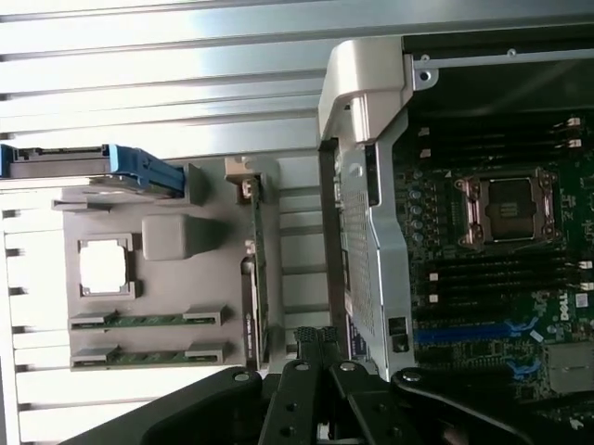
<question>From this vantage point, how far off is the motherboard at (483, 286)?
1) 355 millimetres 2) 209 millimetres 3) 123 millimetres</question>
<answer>1)</answer>
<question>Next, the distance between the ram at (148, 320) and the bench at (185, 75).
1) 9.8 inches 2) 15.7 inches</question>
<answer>1)</answer>
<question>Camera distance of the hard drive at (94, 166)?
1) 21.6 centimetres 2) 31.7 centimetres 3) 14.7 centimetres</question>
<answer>1)</answer>
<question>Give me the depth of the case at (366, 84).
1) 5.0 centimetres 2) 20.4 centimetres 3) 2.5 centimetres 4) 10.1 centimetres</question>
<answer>2)</answer>
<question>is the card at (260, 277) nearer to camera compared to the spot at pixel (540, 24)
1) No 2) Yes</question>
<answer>2)</answer>
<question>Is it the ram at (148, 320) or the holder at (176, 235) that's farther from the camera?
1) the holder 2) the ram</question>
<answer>2)</answer>
